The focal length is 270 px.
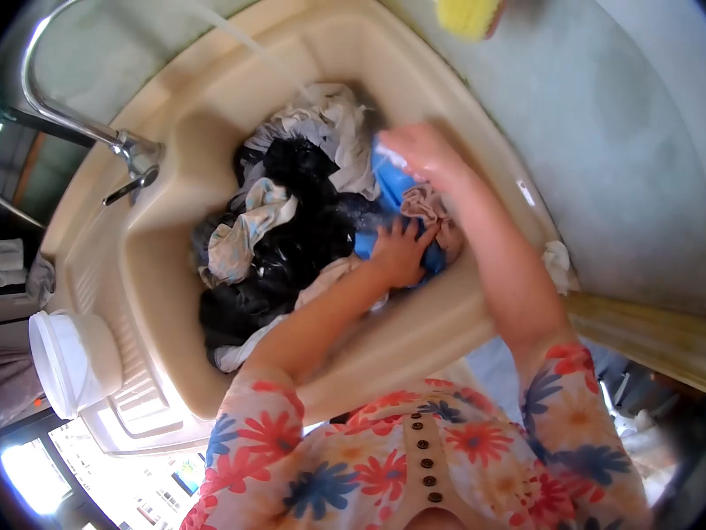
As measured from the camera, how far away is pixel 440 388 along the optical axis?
1.452 ft

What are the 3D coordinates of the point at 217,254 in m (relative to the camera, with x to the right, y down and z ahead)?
(-0.232, -0.016, 0.425)

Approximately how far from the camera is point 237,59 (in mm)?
340

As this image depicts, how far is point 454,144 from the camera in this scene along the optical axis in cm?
30.2

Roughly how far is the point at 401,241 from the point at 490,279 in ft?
0.629

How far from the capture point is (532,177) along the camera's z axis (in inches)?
10.50

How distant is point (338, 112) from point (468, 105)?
0.691 feet

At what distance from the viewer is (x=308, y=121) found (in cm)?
40.1

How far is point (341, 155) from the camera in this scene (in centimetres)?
41.8

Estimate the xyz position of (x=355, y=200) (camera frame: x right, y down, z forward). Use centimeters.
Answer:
(0.3, -11.2, 46.4)

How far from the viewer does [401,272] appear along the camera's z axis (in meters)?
0.391

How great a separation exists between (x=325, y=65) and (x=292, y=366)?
483 mm

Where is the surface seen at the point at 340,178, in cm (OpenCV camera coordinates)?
(-2.1, -14.2, 43.2)

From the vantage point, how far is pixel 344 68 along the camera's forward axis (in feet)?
1.345

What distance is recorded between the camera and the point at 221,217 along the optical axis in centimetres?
47.7

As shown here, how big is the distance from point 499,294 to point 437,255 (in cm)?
20.4
